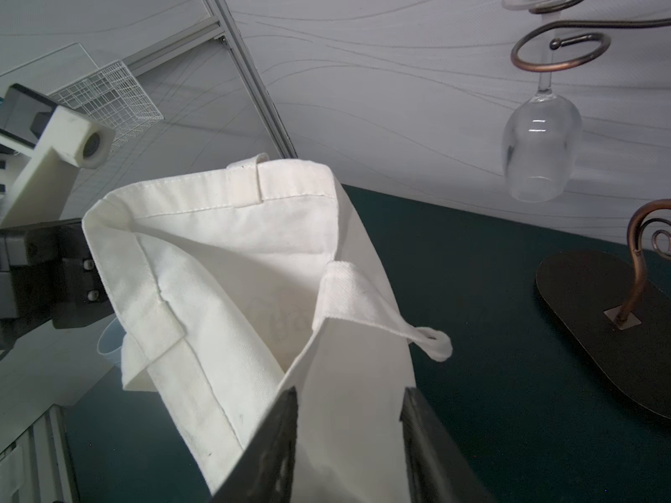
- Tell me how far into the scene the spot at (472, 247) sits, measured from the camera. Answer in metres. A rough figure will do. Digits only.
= 0.51
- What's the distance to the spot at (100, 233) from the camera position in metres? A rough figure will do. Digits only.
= 0.18
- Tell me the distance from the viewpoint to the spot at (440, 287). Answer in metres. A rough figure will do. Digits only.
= 0.47
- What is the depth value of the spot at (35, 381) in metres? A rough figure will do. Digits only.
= 0.54
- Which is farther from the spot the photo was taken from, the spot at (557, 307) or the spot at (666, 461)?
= spot at (557, 307)
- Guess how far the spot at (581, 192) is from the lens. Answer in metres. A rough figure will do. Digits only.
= 0.42
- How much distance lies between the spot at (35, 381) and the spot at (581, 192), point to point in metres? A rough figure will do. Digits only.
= 1.00
